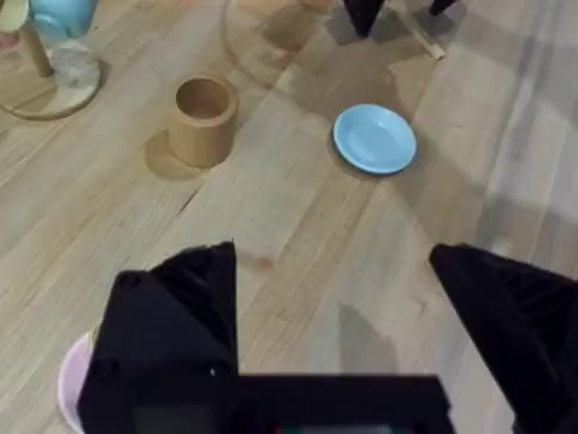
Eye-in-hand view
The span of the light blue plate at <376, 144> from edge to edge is 78 millimeters.
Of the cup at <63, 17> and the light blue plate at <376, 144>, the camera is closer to the cup.
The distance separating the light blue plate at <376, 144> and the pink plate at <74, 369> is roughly 322 millimeters.
